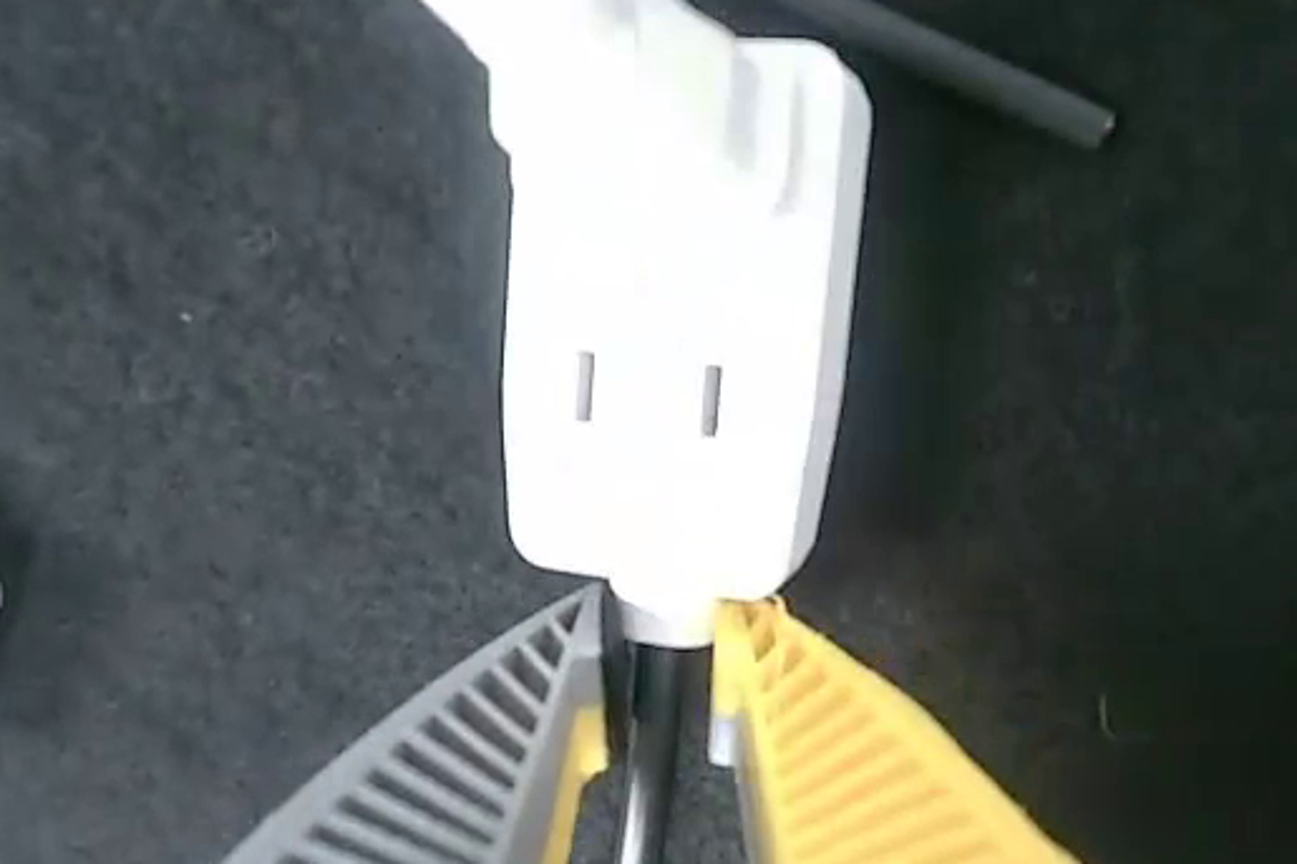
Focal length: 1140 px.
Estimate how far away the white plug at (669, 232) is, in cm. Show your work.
Real size ≈ 3.3 cm
Endpoints: (508, 269), (862, 189)
Size in pixels = √((862 − 508)² + (269 − 189)²) = 363 px
Distance = focal length × real size / size in pixels = 1140 × 3.3 / 363 = 10.4 cm
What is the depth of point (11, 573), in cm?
14.5
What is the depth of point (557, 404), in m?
0.109
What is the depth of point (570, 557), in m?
0.114
